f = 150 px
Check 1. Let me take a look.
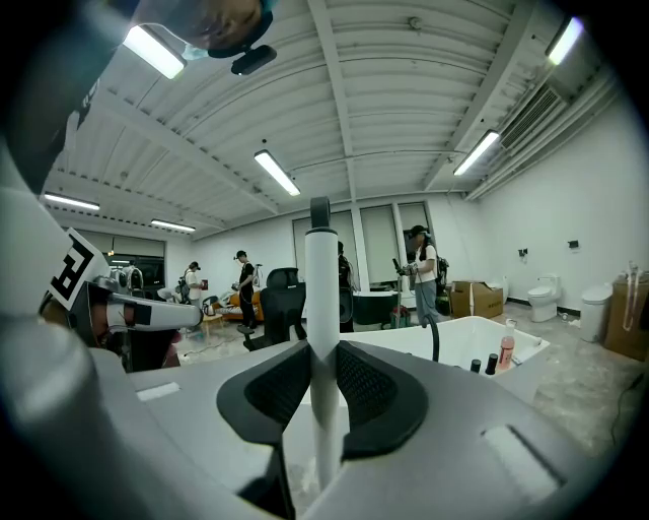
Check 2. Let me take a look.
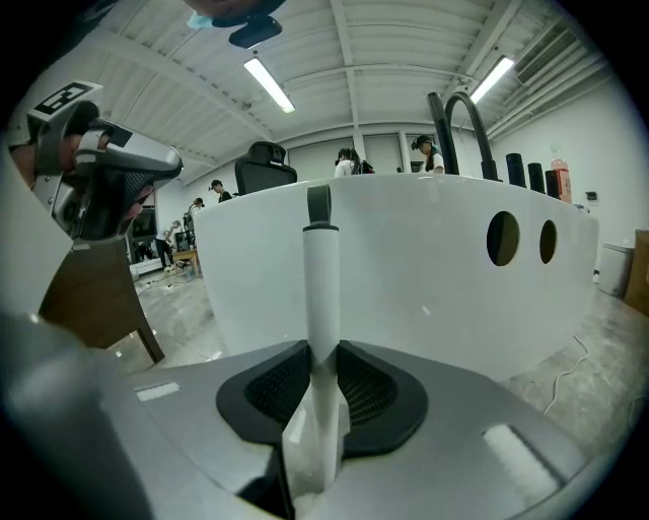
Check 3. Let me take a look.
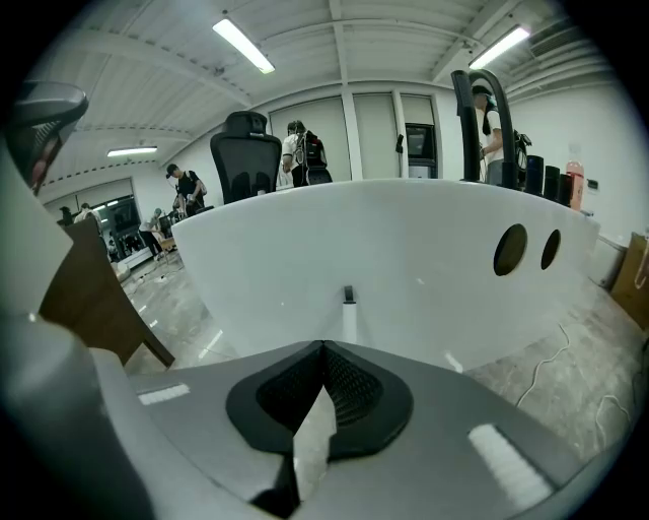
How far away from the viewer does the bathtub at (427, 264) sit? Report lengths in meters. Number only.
0.20
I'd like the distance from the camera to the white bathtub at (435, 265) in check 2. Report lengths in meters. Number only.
0.22
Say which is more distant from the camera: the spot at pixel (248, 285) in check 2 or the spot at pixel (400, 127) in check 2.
spot at pixel (400, 127) in check 2
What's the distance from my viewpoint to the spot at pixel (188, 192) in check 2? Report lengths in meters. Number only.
3.69
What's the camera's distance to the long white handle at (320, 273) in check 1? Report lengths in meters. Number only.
0.10
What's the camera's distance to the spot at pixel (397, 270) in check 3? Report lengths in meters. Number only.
0.21
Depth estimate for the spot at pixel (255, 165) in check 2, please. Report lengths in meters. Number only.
0.84
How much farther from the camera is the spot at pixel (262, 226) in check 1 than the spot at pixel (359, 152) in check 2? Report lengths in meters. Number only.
1.13
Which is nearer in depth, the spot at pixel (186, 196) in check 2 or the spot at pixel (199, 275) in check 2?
spot at pixel (199, 275) in check 2
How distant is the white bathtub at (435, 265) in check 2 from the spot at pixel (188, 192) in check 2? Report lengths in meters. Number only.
6.13
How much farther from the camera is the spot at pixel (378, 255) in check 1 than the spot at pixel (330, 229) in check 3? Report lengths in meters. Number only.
3.24
